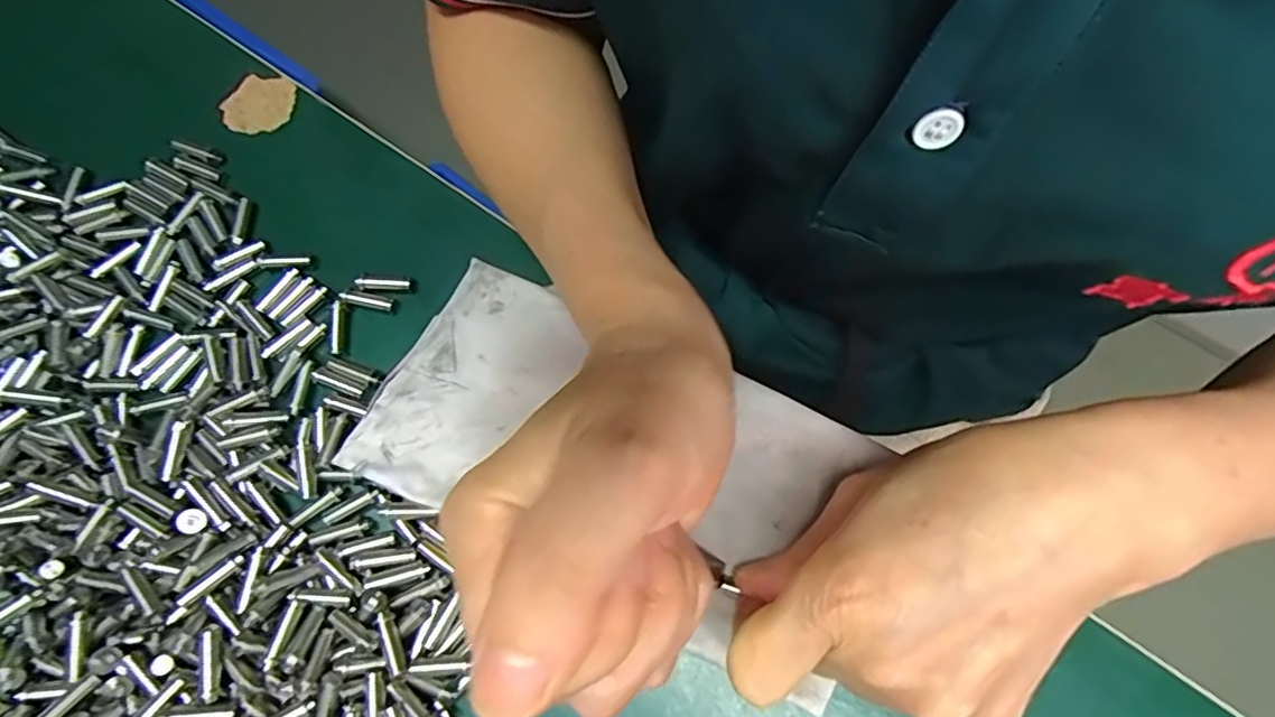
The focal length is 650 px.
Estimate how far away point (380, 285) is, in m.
0.25
